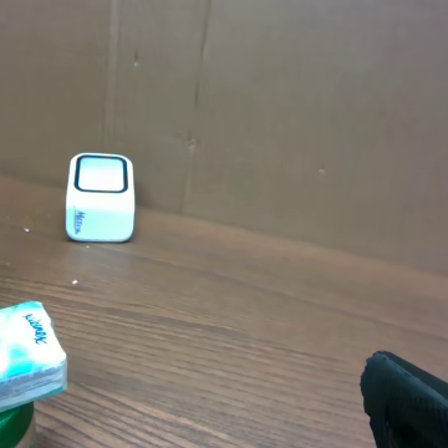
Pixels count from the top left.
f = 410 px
Prompt: Sweeping left in the camera image, does the gripper travel away from or toward the jar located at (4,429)?
Response: toward

Prompt: Cutting away the image from the top down, is the jar gone before the tissue pack?
Response: no

Prompt: If the gripper's shell got scuffed by the tissue pack, which side, right or left in the camera's view, would the scuff most likely be on?
Response: left

